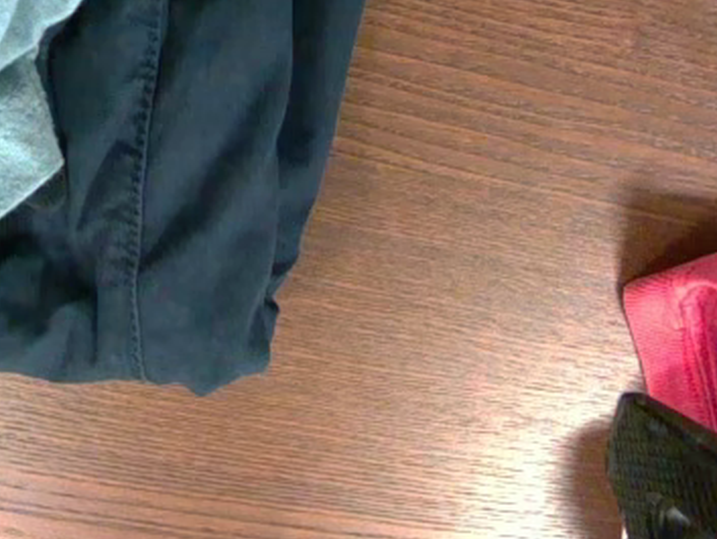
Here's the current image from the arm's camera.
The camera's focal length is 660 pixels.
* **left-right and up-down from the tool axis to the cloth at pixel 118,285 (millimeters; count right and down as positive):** [-48, 30]
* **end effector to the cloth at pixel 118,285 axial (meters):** 0.083
